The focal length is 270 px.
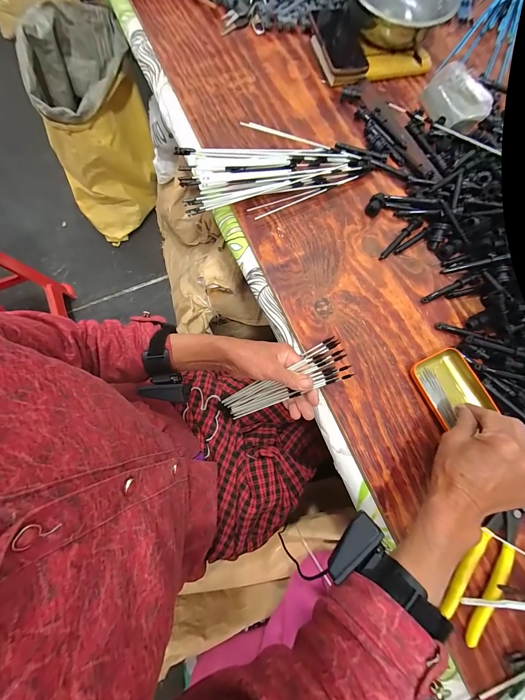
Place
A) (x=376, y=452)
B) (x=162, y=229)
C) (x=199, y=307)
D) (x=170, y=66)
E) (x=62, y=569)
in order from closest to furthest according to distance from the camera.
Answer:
(x=62, y=569), (x=376, y=452), (x=170, y=66), (x=199, y=307), (x=162, y=229)

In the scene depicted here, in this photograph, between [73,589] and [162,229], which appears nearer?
[73,589]

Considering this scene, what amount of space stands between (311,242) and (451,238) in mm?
227

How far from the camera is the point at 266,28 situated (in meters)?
0.586

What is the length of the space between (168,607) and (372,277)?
0.453 metres

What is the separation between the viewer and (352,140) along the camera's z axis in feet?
1.657

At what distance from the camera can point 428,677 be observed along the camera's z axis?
0.709 feet

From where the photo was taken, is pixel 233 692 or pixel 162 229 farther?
pixel 162 229

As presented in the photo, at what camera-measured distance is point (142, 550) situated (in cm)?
19.9

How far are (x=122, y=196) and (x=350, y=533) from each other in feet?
4.712

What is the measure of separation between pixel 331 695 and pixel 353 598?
0.065m

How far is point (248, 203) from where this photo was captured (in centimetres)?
44.4

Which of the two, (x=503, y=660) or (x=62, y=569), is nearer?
(x=62, y=569)

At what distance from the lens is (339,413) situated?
0.370 meters

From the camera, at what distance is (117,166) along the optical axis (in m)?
1.059

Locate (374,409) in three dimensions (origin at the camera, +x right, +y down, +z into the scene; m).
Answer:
(0.155, 0.082, 0.375)

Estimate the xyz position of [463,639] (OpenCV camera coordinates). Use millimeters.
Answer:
(228, 328, 307)

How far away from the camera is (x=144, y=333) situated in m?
0.368

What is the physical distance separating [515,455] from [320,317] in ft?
0.856

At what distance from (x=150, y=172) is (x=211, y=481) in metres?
1.330

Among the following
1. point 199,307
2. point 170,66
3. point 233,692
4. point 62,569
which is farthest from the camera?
point 199,307

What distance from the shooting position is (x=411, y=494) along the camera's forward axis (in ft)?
1.136

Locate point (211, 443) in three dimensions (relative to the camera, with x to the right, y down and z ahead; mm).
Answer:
(-95, 176, 506)
